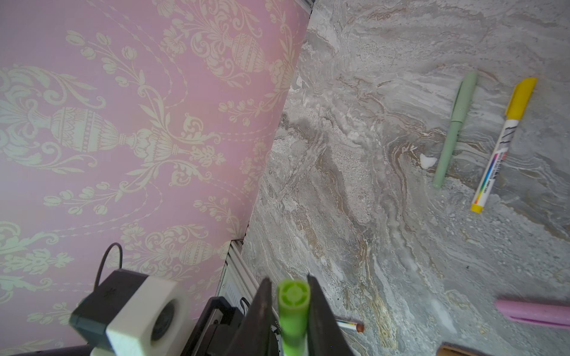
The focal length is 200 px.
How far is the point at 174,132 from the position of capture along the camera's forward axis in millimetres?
490

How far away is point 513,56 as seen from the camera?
0.732ft

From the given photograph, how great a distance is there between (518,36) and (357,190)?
0.254 metres

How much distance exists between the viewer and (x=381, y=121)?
13.13 inches

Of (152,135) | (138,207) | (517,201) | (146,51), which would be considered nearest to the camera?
(517,201)

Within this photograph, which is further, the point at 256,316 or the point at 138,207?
the point at 138,207

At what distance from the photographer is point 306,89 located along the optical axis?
49.0 centimetres

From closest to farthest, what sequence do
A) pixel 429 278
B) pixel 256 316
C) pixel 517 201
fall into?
pixel 256 316 → pixel 517 201 → pixel 429 278

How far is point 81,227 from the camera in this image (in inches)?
17.67

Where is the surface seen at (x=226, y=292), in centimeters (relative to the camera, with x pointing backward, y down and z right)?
(-65.8, 34.3, -18.8)

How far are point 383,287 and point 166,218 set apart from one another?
52.5 centimetres

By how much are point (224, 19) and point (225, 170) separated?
13.95 inches

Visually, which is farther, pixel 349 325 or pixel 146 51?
pixel 146 51

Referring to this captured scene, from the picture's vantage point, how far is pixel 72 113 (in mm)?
385

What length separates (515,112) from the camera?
0.211 m

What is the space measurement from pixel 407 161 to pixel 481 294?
0.165 meters

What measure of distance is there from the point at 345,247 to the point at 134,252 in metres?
0.525

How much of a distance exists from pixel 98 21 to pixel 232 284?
659mm

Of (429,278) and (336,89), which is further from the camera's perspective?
(336,89)

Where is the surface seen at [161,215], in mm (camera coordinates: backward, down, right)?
(-535, 91, -324)

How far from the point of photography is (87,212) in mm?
446

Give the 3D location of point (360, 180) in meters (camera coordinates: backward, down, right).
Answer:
(-0.348, 0.004, 0.131)

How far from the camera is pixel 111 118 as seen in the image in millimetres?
419
